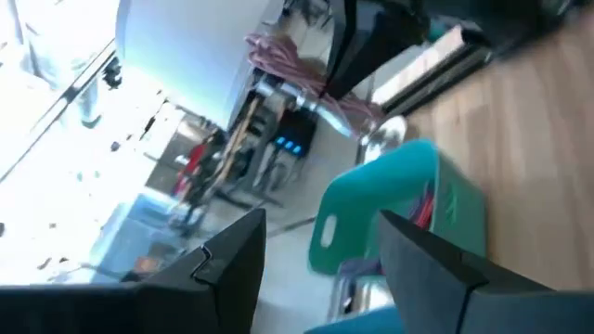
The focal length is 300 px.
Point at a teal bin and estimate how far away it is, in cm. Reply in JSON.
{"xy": [384, 184], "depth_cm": 53.6}
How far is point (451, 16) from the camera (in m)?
0.197
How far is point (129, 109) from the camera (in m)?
3.998
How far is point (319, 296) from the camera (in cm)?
211.8
